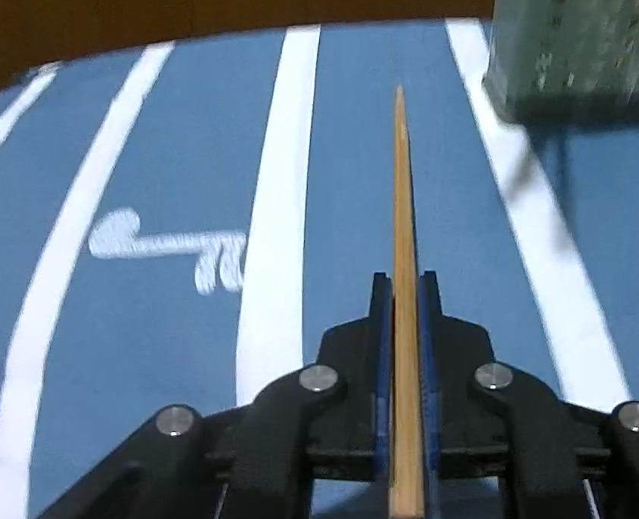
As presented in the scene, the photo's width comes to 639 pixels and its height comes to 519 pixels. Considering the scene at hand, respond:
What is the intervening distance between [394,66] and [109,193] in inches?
8.43

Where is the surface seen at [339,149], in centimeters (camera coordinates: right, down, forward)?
(1.1, -6.4, 26.4)

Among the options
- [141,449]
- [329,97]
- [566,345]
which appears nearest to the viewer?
[141,449]

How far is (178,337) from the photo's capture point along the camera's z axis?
0.677 ft

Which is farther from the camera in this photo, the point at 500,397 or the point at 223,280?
the point at 223,280

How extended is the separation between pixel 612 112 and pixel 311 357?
0.790ft

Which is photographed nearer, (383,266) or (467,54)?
(383,266)

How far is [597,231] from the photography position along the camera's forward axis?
0.21 metres

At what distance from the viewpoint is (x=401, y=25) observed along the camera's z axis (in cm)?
34.1

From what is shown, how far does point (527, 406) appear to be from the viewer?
6.7cm

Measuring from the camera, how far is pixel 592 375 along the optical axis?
0.546 ft

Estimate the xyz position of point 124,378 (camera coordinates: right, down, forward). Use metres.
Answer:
(-0.090, 0.057, 0.196)

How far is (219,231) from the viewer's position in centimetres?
23.9

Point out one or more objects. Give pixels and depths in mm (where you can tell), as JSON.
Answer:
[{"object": "pale green perforated utensil holder", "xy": [603, 14], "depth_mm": 188}, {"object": "square-ended wooden chopstick", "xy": [403, 211]}]

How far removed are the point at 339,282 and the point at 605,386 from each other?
0.414 feet

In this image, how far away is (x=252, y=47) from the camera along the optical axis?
343 millimetres

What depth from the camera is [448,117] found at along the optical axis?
269mm

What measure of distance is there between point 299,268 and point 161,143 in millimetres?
141
